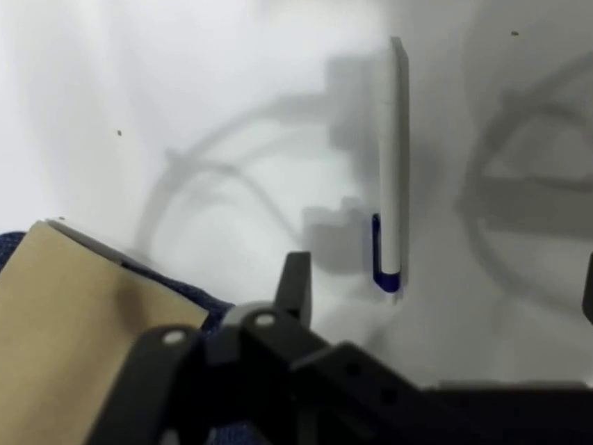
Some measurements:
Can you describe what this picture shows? A white pen with a blue clip lies on a white surface crossed by shadows, with part of a black gripper at the bottom and a tan item with dark blue fabric at the lower left.
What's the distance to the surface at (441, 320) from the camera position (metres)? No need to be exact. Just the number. 0.29
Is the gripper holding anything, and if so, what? Nothing that can be seen.
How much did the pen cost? Can't tell from the photo.
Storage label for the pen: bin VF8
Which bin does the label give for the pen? The label says the pen goes in bin VF8.
